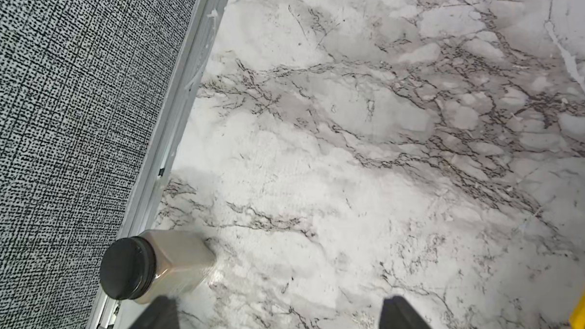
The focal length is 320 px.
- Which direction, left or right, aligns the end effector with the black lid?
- Left, as far as I can tell.
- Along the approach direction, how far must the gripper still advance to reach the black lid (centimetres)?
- Something like 10.9 centimeters.
